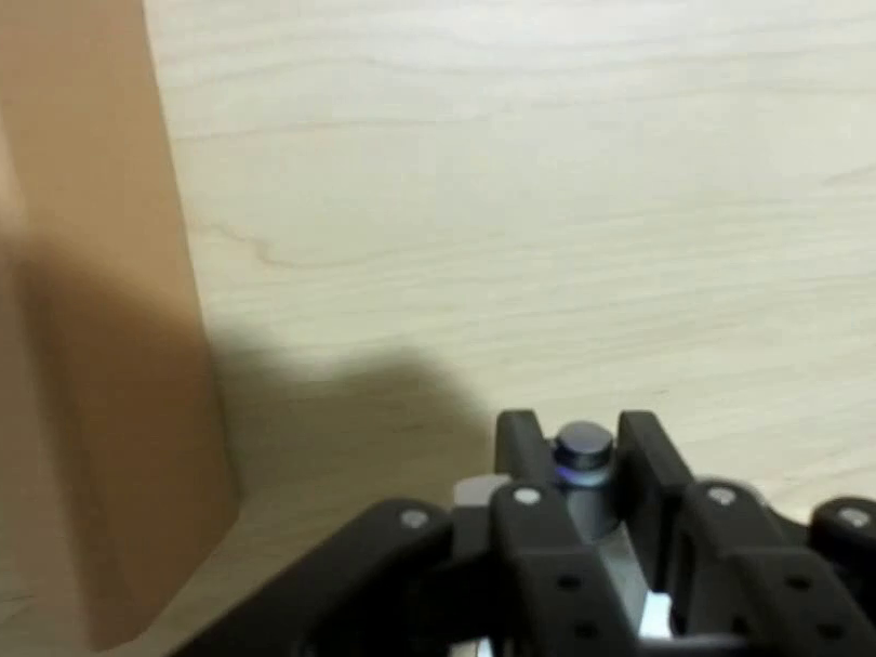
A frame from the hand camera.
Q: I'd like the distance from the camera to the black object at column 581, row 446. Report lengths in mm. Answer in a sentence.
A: The black object at column 581, row 446 sits about 157 mm away.
